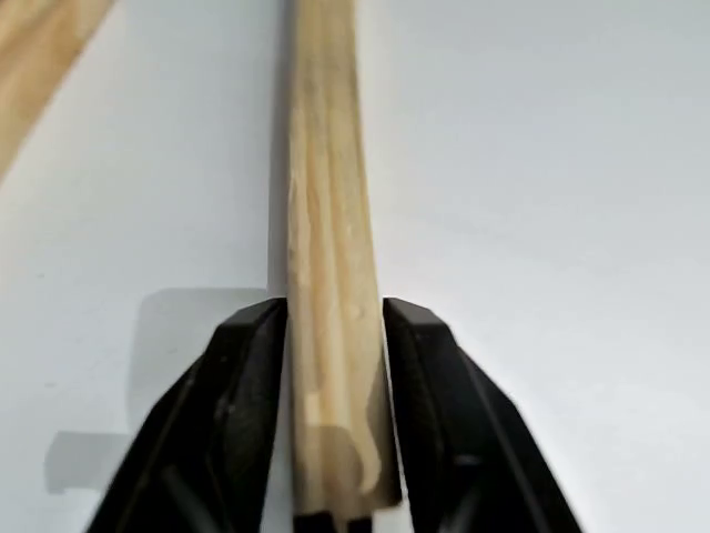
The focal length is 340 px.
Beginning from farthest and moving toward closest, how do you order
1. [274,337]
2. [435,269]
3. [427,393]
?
[435,269] > [274,337] > [427,393]

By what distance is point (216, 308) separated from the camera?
10.8cm

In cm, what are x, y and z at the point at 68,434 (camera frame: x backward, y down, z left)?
(-9.5, 4.2, 7.9)

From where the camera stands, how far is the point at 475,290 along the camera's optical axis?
0.359ft

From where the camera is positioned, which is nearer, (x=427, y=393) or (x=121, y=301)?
(x=427, y=393)

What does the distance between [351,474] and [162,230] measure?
0.318 ft

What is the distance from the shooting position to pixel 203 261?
0.111 m

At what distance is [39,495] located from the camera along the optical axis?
0.089 metres

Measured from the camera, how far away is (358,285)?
3.62 inches

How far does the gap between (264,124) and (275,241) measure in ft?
0.168

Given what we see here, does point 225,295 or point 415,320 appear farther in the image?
point 225,295

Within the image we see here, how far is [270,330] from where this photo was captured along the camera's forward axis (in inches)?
3.22

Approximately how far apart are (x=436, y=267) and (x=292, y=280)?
0.049 meters

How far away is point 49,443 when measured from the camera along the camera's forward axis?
0.093 m

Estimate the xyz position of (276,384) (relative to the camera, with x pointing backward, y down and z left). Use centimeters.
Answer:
(-8.7, 2.5, 1.9)

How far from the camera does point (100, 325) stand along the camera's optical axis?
10.5 cm

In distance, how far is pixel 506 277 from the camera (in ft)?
0.362

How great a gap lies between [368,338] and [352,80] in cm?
9.2

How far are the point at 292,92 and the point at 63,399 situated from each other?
11.9cm

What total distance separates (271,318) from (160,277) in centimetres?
5.1

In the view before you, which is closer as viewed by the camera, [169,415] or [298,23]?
[169,415]

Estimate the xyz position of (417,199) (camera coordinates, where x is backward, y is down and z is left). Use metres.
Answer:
(-0.120, -0.031, -0.025)

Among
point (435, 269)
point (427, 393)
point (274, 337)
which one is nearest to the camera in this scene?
point (427, 393)
